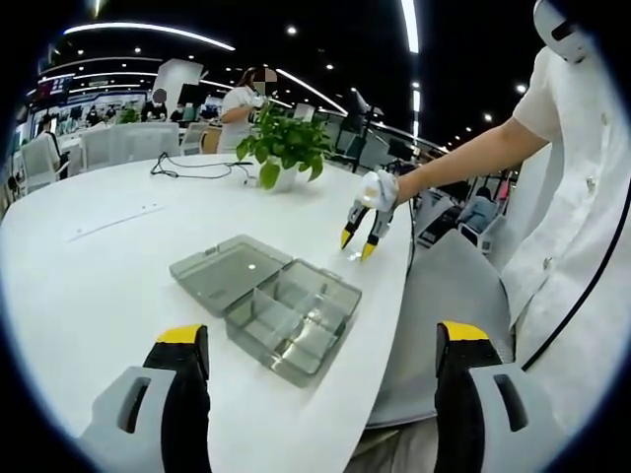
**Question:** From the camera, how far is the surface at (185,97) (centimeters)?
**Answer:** 240.3 centimeters

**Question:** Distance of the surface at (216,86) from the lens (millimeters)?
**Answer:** 3999 millimeters

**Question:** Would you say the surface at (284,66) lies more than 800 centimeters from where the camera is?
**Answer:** nope

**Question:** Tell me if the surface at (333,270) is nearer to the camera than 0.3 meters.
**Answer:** nope

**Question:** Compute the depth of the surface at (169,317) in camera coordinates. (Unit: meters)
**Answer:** 0.197 meters

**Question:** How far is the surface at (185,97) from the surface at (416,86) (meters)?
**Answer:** 4.350 meters

